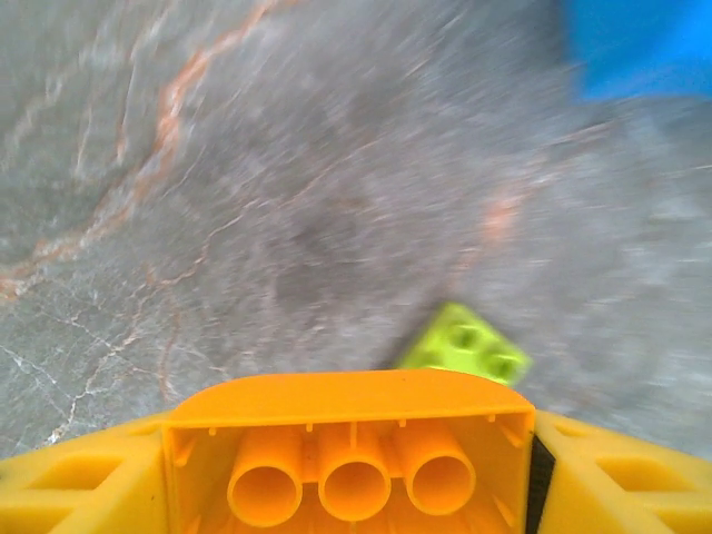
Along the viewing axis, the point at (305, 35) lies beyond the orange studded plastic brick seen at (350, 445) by 7cm.
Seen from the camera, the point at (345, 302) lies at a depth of 15cm.
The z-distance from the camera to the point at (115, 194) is 14cm.
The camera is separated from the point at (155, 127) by 14cm.
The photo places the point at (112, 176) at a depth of 14cm.
